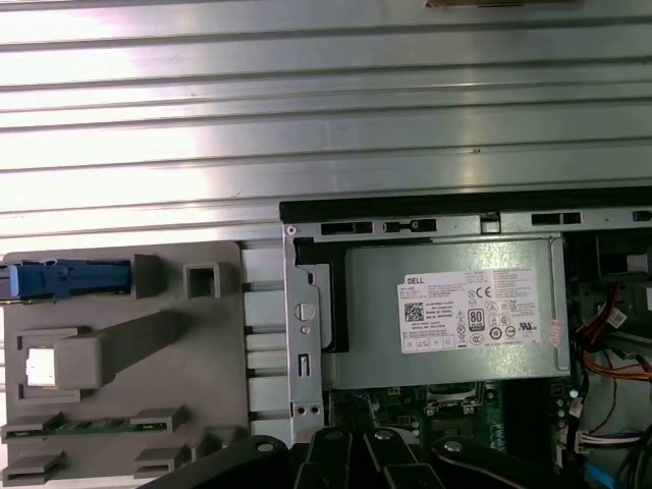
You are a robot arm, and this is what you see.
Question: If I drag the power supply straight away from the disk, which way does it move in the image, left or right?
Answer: Right

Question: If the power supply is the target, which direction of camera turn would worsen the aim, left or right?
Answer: Left

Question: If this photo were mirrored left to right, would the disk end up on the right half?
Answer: Yes

